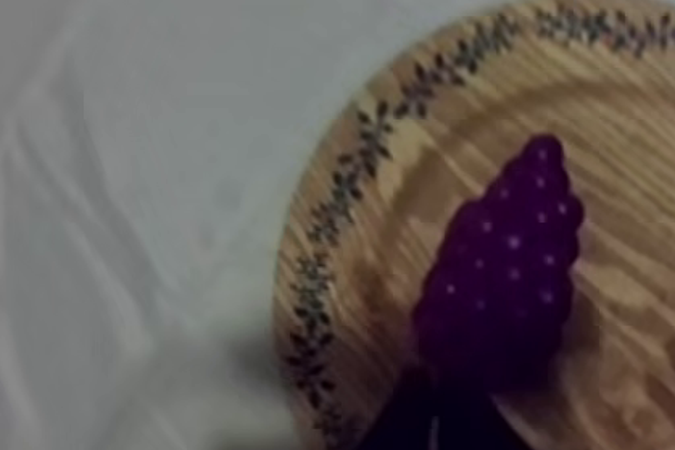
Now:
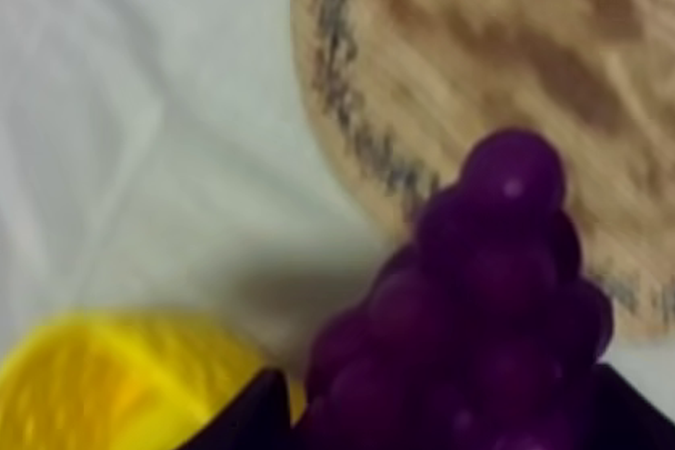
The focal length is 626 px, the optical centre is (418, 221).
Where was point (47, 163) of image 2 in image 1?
[47, 358]
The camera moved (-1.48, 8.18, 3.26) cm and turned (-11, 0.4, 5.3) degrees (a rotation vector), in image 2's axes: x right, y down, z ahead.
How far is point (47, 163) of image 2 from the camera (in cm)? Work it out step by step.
Same point in image 1: (47, 358)
Lens distortion: too large to triangulate
Estimated depth ≈ 34.2 cm
